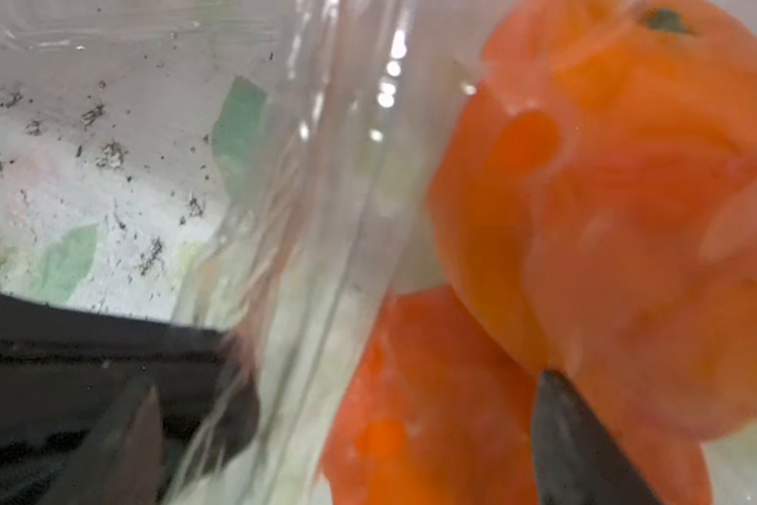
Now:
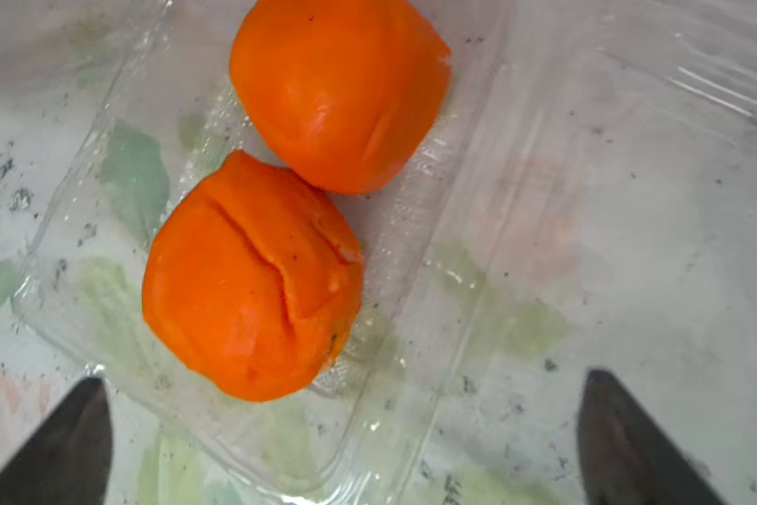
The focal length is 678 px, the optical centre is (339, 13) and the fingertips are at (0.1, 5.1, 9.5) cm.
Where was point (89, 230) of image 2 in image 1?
[194, 207]
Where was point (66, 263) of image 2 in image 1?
[163, 244]
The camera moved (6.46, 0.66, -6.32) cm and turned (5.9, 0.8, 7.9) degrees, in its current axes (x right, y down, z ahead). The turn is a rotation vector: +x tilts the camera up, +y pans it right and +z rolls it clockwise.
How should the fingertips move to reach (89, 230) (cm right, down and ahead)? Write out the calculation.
Match in image 1: (194, 207)
Lens distortion: small
Corrected for the turn = (194, 207) rotated by (-5.9, -0.8, -7.9) degrees = (213, 305)
Shift in x = 213 - 89 = 124 px
Pixels from centre = 213 - 339 = -126 px
Depth = (focal length × move right - pixels from centre × move ahead) / shift = (678 × 6.46 - (-126) × (-6.32)) / 124 = (4379.88 - 796.32) / 124 = 3583.56 / 124 = 28.9 cm
Right of the camera ≈ -10.7 cm
Down from the camera ≈ 8.6 cm
Offset = (right, down, depth) - fingertips = (-10.7, 8.6, 28.9) - (0.1, 5.1, 9.5) = (-10.8, 3.5, 19.4) cm
If I closed now, would that point be between the fingertips? no
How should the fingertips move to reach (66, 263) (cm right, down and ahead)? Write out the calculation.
Match in image 1: (163, 244)
Lens distortion: small
Corrected for the turn = (163, 244) rotated by (-5.9, -0.8, -7.9) degrees = (185, 350)
Shift in x = 185 - 66 = 119 px
Pixels from centre = 185 - 339 = -154 px
Depth = (focal length × move right - pixels from centre × move ahead) / shift = (678 × 6.46 - (-154) × (-6.32)) / 119 = (4379.88 - 973.28) / 119 = 3406.6 / 119 = 28.6 cm
Right of the camera ≈ -11.5 cm
Down from the camera ≈ 9.8 cm
Offset = (right, down, depth) - fingertips = (-11.5, 9.8, 28.6) - (0.1, 5.1, 9.5) = (-11.6, 4.7, 19.1) cm
If I closed now, would that point be between the fingertips? no
